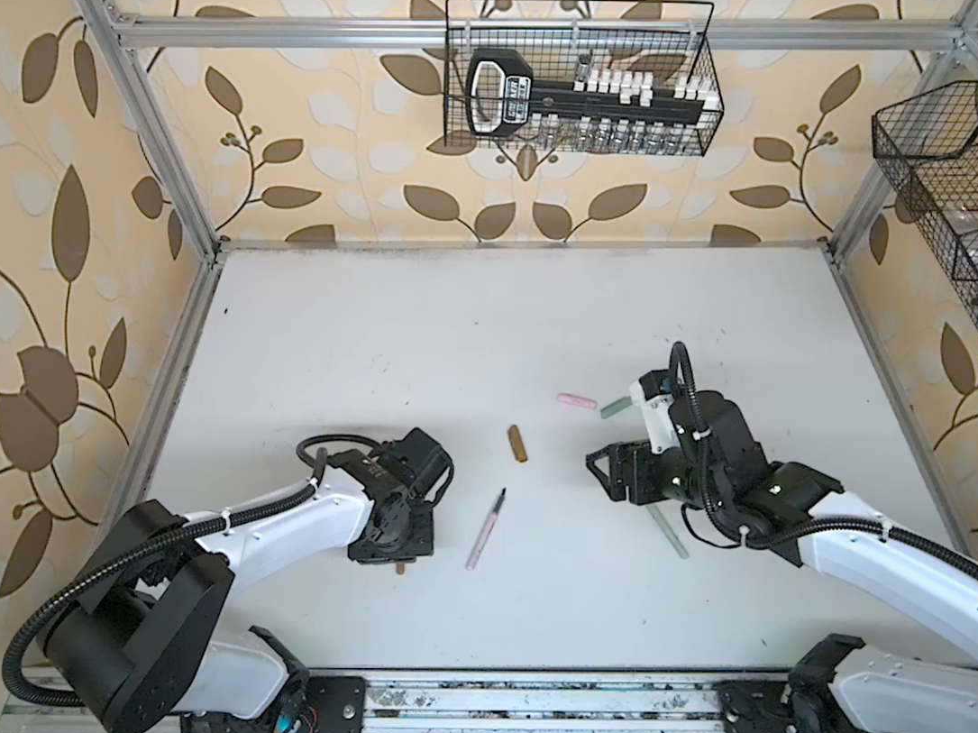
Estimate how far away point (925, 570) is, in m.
0.495
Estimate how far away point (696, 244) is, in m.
1.249
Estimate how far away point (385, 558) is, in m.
0.777
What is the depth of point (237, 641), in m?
0.606
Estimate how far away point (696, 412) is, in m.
0.622
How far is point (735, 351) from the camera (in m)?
1.086
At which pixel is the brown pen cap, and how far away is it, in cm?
(519, 449), 96.1 cm
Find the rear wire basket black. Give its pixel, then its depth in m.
(526, 74), 0.828 m
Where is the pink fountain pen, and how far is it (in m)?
(485, 535), 0.883 m
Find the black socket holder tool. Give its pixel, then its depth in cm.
(593, 110), 85.5 cm
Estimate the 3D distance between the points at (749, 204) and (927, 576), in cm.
81.2
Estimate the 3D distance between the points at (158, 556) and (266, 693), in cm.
23.9
